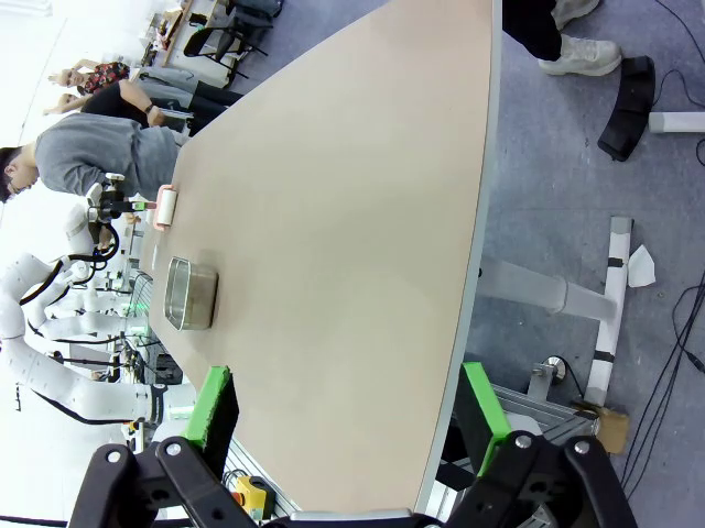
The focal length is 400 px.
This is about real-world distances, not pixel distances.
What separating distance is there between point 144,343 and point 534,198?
6.693 ft

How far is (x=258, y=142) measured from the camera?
2.077ft

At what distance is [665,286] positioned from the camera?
31.85 inches

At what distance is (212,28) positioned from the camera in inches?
123.84

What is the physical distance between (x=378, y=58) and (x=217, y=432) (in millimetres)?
417

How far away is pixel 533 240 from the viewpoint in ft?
3.708

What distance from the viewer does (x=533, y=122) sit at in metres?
1.170

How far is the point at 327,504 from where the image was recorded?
1.187ft

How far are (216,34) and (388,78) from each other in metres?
3.872

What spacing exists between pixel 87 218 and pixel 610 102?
168.2 cm

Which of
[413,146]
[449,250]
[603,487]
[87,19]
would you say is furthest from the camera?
[87,19]

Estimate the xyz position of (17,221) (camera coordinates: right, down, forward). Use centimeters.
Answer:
(-354.7, -52.3, 309.0)

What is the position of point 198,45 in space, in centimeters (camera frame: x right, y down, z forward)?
(-149.0, -216.1, 319.0)

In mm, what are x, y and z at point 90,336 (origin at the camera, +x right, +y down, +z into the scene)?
(-1497, 367, 1902)

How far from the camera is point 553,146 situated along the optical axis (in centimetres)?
111.0

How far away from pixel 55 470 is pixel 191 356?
11.749 ft

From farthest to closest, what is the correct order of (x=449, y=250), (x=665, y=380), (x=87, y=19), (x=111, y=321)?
1. (x=87, y=19)
2. (x=111, y=321)
3. (x=665, y=380)
4. (x=449, y=250)

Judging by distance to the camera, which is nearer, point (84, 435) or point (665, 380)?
point (665, 380)

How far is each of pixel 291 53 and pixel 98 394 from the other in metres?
2.765

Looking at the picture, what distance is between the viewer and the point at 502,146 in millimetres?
1262

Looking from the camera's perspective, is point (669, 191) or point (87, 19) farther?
point (87, 19)

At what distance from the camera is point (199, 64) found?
141.75 inches

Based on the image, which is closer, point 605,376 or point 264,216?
point 264,216
